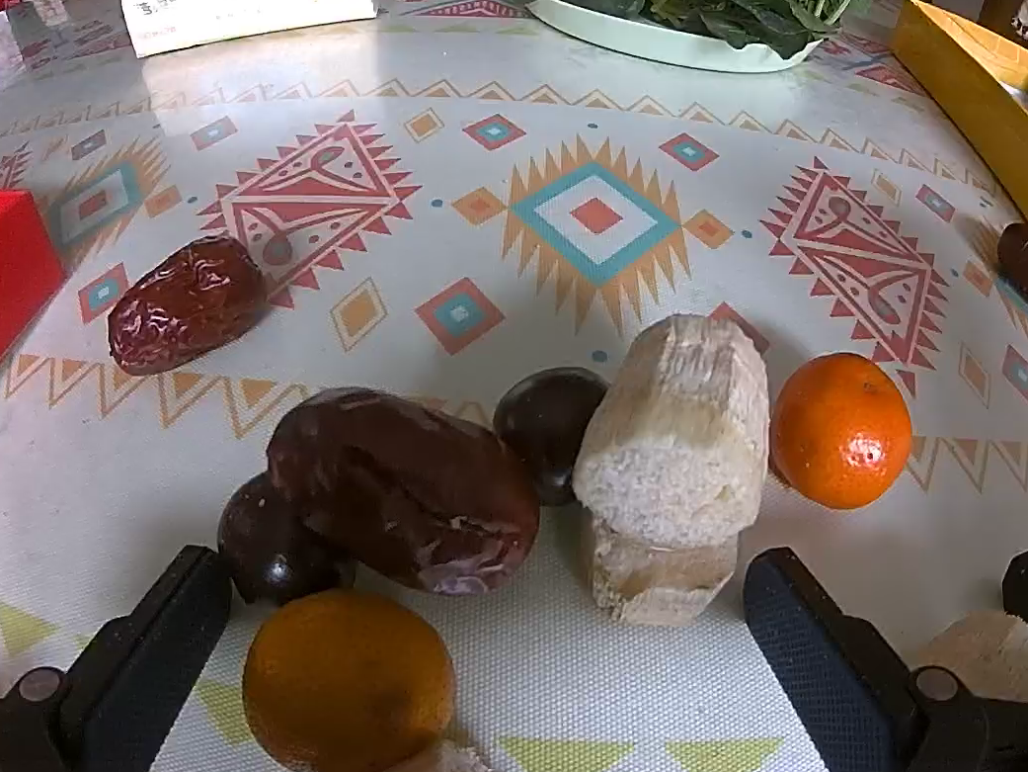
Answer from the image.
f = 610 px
- Say whether the orange at <346, 688> appears up or down from the dark date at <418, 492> in the image.
- down
- Does the dark date span more than 50 mm in width? Yes or no?
- no
